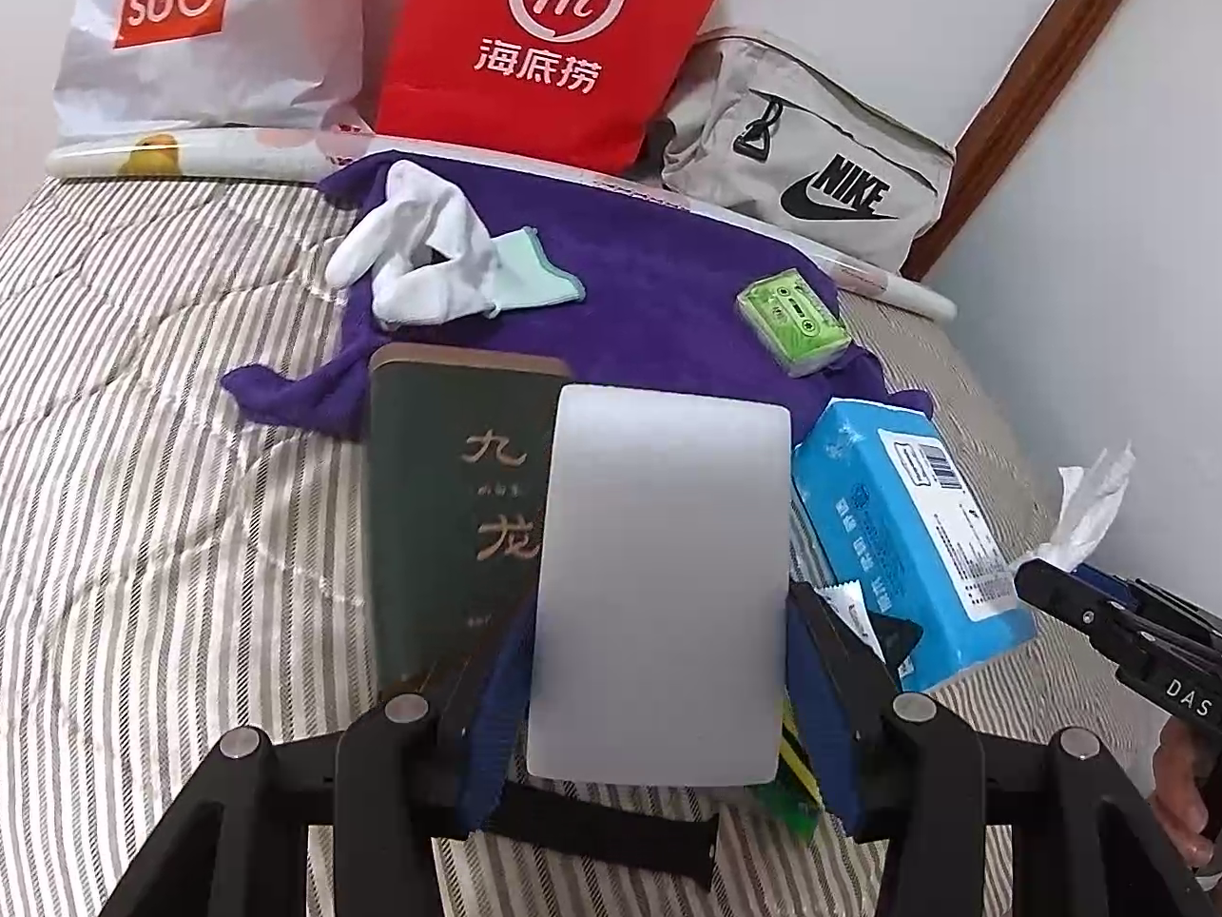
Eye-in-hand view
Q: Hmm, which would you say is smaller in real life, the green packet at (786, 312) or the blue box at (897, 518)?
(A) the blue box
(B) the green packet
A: B
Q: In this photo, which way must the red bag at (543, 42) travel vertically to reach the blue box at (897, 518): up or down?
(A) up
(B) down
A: B
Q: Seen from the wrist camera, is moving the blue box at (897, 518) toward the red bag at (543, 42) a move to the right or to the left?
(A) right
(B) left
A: B
